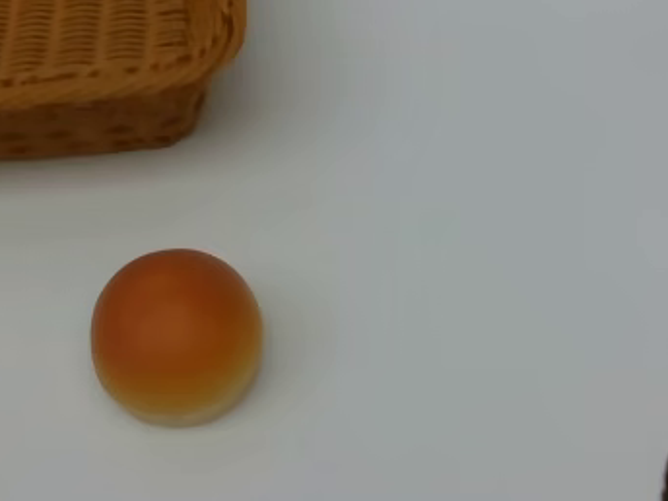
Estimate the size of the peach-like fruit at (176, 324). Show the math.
Physical span: about 6.5 cm
Opposite edges: (176, 249), (176, 426)
Apparent span = 426 - 249 = 177 px
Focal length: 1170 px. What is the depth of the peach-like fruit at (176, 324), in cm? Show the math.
Distance = focal length * physical span / apparent span = 1170 * 6.5 / 177 = 43.0 cm
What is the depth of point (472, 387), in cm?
43.5
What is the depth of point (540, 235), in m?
0.48
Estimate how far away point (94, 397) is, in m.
0.45
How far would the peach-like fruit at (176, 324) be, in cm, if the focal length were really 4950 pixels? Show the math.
Distance = focal length * physical span / apparent span = 4950 * 6.5 / 177 = 181.8 cm
